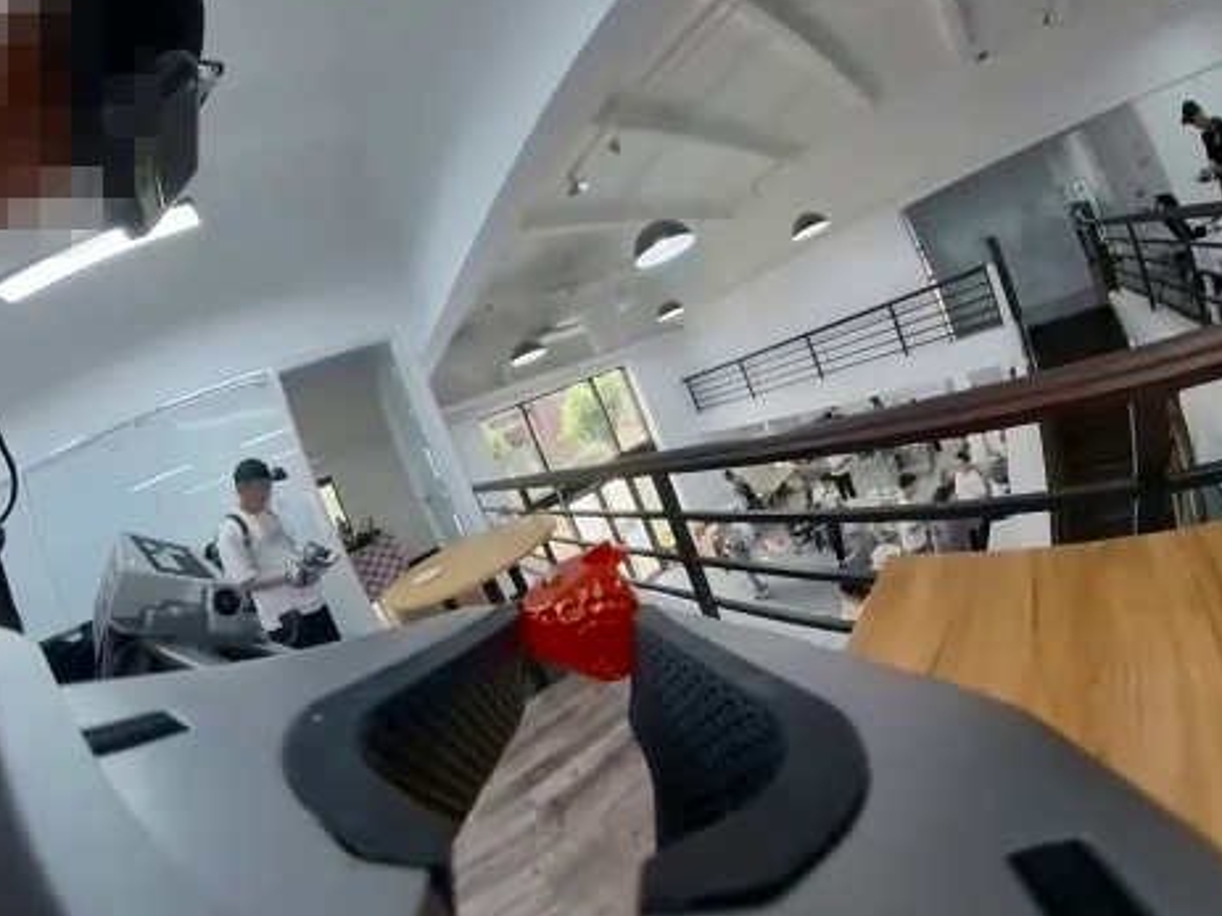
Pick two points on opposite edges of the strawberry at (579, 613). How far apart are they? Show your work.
Actual size ~ 3.1 cm
Opposite edges: (579, 555), (579, 674)
Apparent size = 674 - 555 = 119 px
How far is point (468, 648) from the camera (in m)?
0.068
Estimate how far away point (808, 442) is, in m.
0.640
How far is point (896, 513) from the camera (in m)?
0.588
